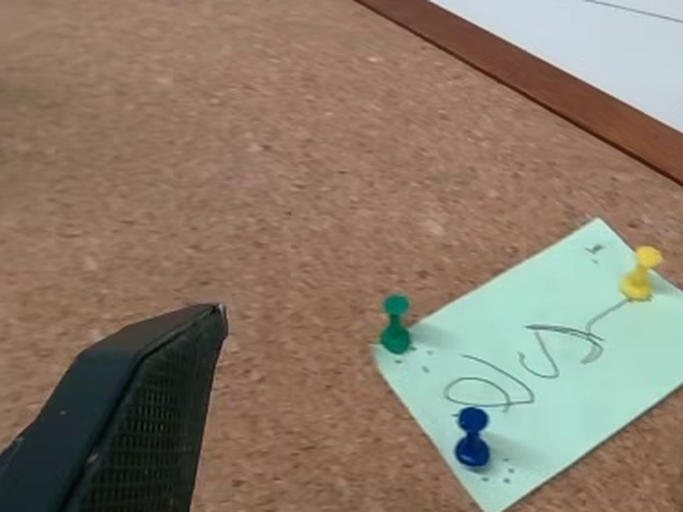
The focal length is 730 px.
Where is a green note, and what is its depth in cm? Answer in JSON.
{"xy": [556, 360], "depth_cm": 17.3}
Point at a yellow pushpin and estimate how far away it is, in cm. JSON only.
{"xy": [641, 271], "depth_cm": 17.8}
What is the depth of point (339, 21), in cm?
27.6
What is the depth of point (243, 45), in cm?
26.8
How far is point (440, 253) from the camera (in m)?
0.197
